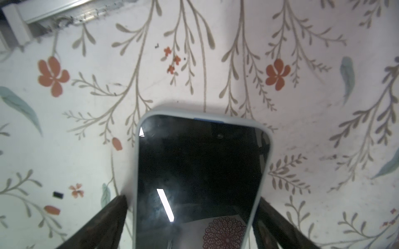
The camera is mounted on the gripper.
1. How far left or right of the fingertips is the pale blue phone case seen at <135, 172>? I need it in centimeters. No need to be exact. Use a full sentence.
Lining my fingers up with the pale blue phone case seen at <135, 172> takes a sideways move of 3 cm to the left.
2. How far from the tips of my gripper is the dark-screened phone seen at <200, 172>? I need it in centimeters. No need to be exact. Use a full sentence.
The gap between the jaw tips and the dark-screened phone seen at <200, 172> is about 3 cm.
